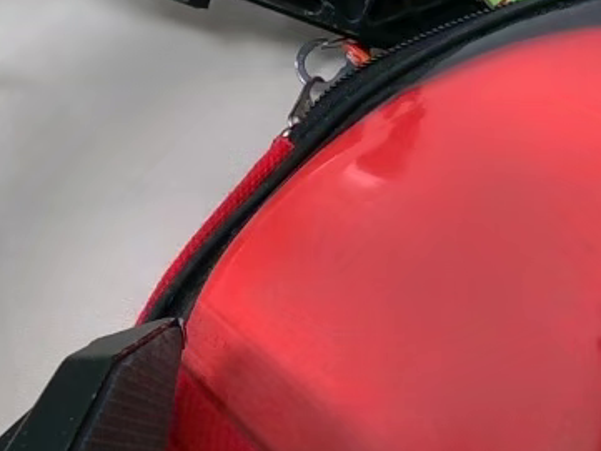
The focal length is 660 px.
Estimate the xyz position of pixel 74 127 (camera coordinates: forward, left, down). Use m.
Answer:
(0.201, 0.067, -0.029)

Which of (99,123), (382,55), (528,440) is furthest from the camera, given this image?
(99,123)

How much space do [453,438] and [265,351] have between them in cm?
3.4

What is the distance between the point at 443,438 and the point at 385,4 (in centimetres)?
11.3

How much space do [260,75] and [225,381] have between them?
0.113m

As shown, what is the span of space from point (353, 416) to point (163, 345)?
3.2 cm

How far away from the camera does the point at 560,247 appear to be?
114 mm

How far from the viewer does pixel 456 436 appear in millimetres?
98

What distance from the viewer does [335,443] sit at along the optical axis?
9.9 cm

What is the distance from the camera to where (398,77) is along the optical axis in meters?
0.140

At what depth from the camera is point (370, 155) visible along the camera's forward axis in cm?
12.9

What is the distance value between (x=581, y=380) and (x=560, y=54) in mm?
71

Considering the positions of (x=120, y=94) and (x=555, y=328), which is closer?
(x=555, y=328)

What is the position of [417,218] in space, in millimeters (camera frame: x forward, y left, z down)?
(121, -21, -1)

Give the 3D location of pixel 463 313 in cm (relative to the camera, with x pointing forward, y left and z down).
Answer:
(10.9, -2.8, 1.5)

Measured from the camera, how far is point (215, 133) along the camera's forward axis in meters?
0.186

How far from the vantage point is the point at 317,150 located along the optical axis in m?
0.137

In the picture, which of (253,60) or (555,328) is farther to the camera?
(253,60)

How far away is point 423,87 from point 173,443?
0.085 metres

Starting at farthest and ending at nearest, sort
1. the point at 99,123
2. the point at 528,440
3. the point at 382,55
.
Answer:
the point at 99,123 > the point at 382,55 > the point at 528,440

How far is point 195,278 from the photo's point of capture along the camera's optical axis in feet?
0.411

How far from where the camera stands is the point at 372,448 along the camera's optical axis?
3.88 inches

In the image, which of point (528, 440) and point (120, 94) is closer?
point (528, 440)
